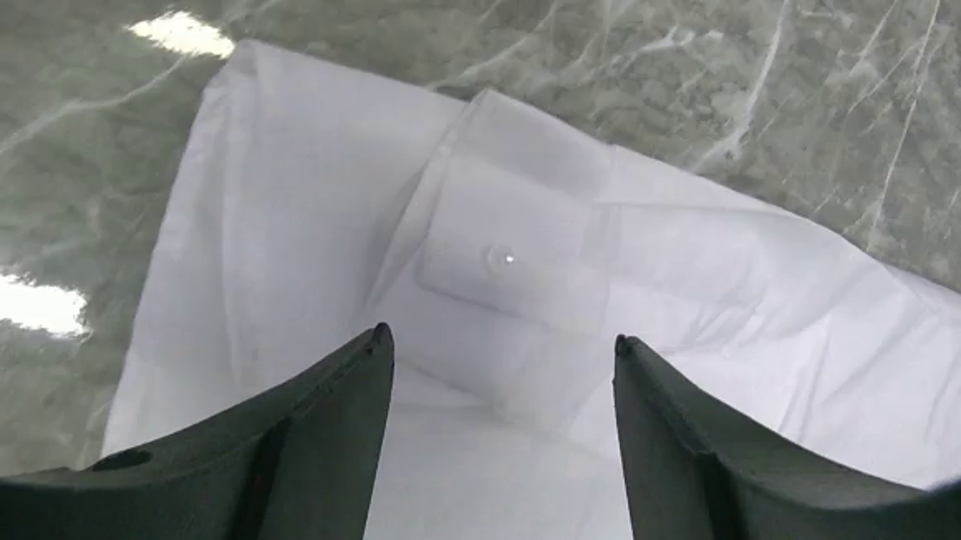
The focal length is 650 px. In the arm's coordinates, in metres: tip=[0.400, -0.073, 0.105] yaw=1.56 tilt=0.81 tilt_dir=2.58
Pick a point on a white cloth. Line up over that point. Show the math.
White cloth: pixel (348, 199)
Spot straight below the gripper: (388, 268)
Error right in the picture ≈ -0.013 m
Error up in the picture ≈ 0.026 m
Picture right, in the arm's axes = (cos(yaw), sin(yaw)) = (cos(1.56), sin(1.56)) = (0.011, 1.000)
Picture up, in the arm's axes = (-sin(yaw), cos(yaw)) = (-1.000, 0.011)
Move = error right · picture right + error up · picture up = -0.013 · (0.011, 1.000) + 0.026 · (-1.000, 0.011) = (-0.026, -0.013) m
Target = tip + move = (0.400, -0.073) + (-0.026, -0.013) = (0.374, -0.086) m
Length of the move = √((-0.026)² + (-0.013)²) = 0.029 m
Lined up already (within 0.02 m)? 0.029 ≥ 0.02, so no
